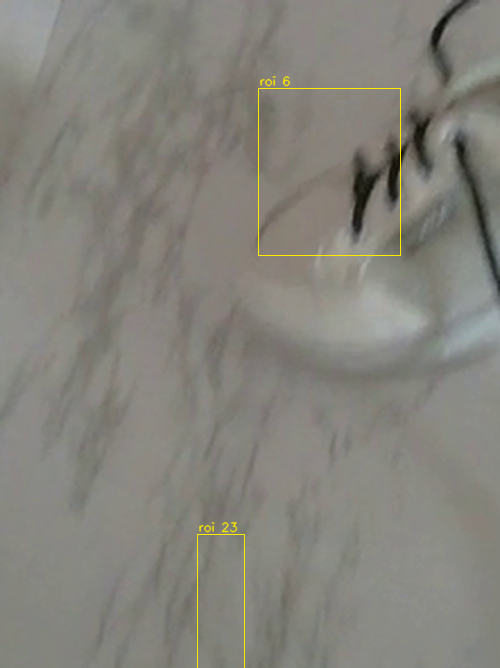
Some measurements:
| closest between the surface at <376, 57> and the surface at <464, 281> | The surface at <464, 281> |
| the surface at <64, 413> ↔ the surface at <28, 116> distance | 13.1 inches |
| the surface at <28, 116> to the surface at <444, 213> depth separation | 16.6 inches |
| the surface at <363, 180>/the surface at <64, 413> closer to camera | The surface at <363, 180> |
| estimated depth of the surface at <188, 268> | 19.1 inches |
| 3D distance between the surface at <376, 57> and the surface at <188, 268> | 6.1 inches |
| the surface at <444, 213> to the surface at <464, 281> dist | 1.0 inches |
